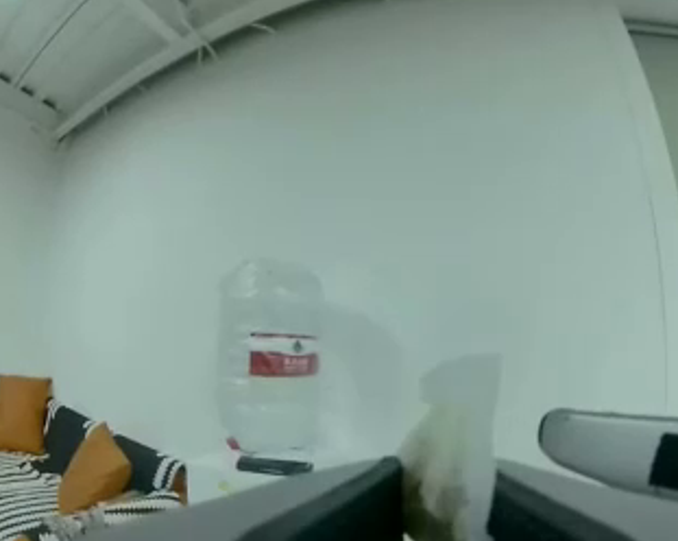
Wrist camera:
From this vantage point, how far off is point (253, 225)?
Options: 48.4 centimetres | 78.7 centimetres | 128.0 centimetres | 29.7 centimetres
Answer:
128.0 centimetres
how far behind point (628, 153), depth-wise, is point (225, 73)?
Options: 101.6 centimetres | 159.2 centimetres
Answer:
101.6 centimetres
please estimate depth for point (155, 134)
Options: 270.4 centimetres | 189.2 centimetres
Answer:
189.2 centimetres
Determine whether point (574, 395) or point (356, 330) is closer to the camera.
Options: point (356, 330) | point (574, 395)
Answer:
point (574, 395)
Please tell me the depth of point (624, 16) as seen from the camera.
Options: 143.9 centimetres | 237.9 centimetres | 87.0 centimetres
Answer:
87.0 centimetres
Based on this photo, what's the distance between point (628, 153) and point (356, 330)?
Options: 290.3 centimetres | 99.5 centimetres | 142.2 centimetres | 203.2 centimetres
Answer:
99.5 centimetres
Distance between point (225, 73) and point (624, 16) please
Options: 62.7 centimetres | 345.8 centimetres | 110.8 centimetres | 195.7 centimetres
Answer:
195.7 centimetres
